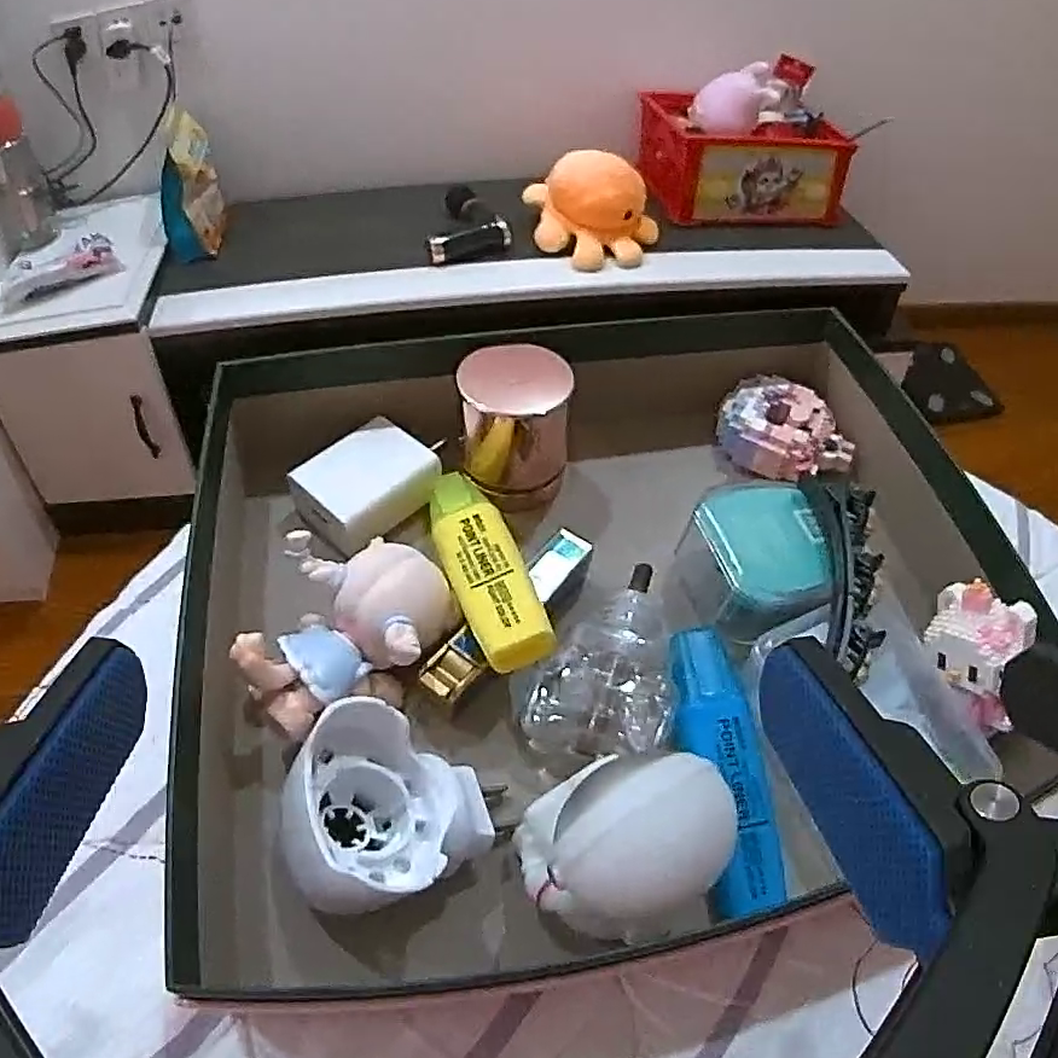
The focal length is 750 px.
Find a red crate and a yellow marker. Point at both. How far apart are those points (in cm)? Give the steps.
Red crate: pixel (775, 176), depth ≈ 106.4 cm
Yellow marker: pixel (480, 558), depth ≈ 24.6 cm
Offset in the image plane ≈ 68.4 cm
Depth offset = 106.4 − 24.6 = 81.8 cm
Straight-line distance = √(offset in the image plane² + depth offset²) = √(68.4² + 81.8²) = 106.6 cm
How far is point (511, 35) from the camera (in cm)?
108.2
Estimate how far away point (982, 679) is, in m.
0.18
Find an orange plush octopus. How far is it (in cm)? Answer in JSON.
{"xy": [587, 198], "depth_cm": 99.0}
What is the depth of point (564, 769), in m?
0.21
